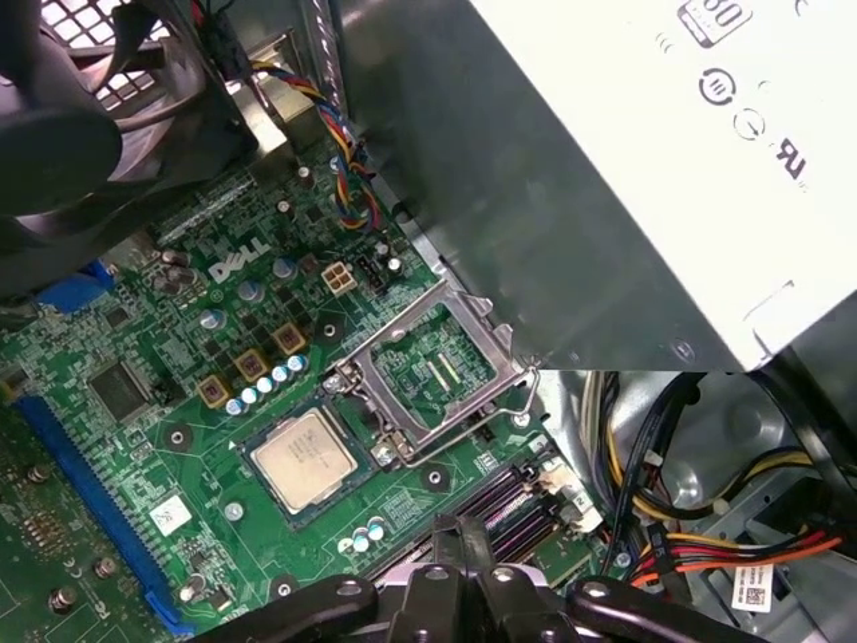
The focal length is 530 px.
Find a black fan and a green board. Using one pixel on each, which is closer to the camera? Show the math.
Black fan: at (87, 174), depth ≈ 13.4 cm
Green board: at (174, 462), depth ≈ 21.4 cm
Depths: 13.4 < 21.4
Closer: black fan
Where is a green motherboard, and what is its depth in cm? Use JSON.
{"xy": [251, 505], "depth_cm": 21.5}
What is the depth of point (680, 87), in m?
0.088
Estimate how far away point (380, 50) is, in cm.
13.9
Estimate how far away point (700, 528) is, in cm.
23.3
